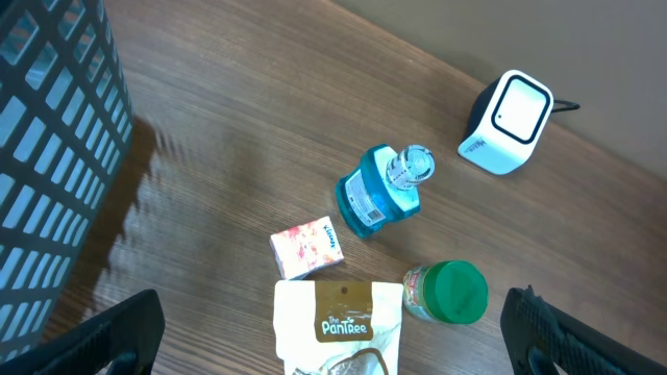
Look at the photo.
camera range to the spot at pixel x=469, y=120: 52 centimetres
camera range to the spot at pixel x=266, y=333: 37 centimetres
camera range to the spot at pixel x=158, y=174: 39 centimetres
camera range to the spot at pixel x=332, y=28: 52 centimetres
camera range to the spot at pixel x=81, y=220: 30 centimetres
camera range to the spot at pixel x=526, y=255: 49 centimetres
depth to the spot at pixel x=294, y=194: 43 centimetres
